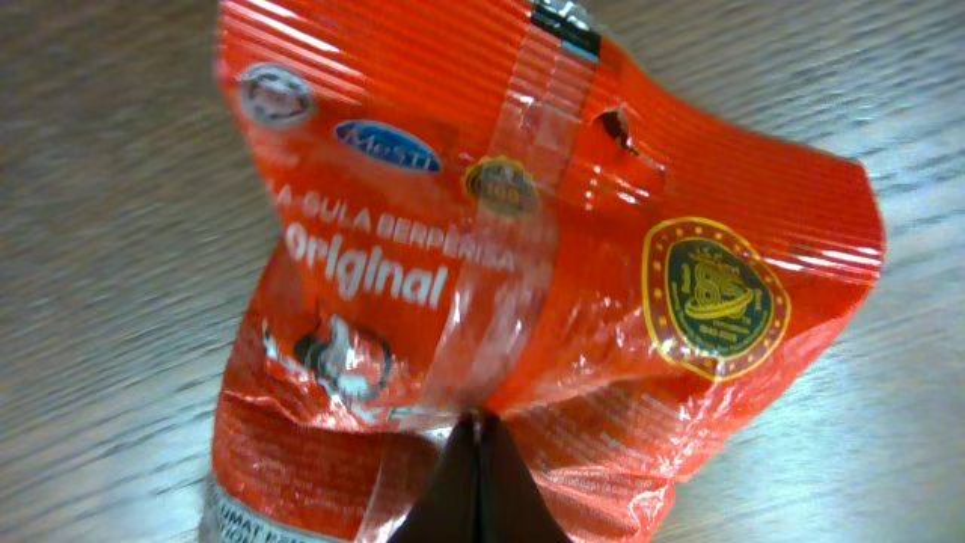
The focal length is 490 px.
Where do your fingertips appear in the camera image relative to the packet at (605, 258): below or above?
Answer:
Below
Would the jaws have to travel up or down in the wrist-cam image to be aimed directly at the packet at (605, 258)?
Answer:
Up
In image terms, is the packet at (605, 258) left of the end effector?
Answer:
No
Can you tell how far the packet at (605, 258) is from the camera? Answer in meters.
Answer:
0.088 metres
